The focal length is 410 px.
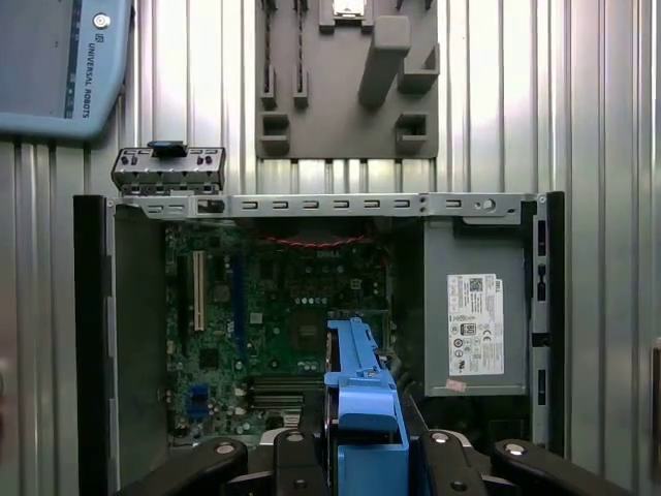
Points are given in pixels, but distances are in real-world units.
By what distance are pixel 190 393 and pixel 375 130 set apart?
357 mm

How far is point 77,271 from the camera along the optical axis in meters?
0.293

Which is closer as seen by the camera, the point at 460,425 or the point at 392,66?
the point at 392,66

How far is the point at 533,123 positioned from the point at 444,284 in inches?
10.81

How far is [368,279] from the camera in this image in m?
0.451

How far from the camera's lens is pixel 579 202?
18.42 inches

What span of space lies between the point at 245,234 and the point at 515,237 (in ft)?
0.899

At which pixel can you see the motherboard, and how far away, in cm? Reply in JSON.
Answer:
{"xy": [279, 320], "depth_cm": 45.2}

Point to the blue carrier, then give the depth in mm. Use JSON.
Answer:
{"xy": [362, 403], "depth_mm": 122}

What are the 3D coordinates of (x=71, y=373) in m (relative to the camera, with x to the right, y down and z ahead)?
(-0.300, 0.139, 0.469)

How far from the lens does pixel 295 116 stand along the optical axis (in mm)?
456

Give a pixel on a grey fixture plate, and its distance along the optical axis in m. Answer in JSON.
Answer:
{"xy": [346, 78], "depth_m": 0.456}

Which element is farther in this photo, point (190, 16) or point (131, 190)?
point (190, 16)

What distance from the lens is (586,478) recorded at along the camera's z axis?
93 millimetres

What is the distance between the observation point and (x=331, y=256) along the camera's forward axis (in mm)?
451

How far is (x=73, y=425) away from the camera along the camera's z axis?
0.470 meters

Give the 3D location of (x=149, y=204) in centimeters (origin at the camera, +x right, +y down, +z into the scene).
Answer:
(-13.1, -3.6, 29.3)

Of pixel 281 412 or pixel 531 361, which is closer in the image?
pixel 531 361

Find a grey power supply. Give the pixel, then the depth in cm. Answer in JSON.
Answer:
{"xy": [476, 320], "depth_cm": 31.3}

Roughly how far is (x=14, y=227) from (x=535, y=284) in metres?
0.542

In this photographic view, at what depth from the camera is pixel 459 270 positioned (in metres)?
0.312
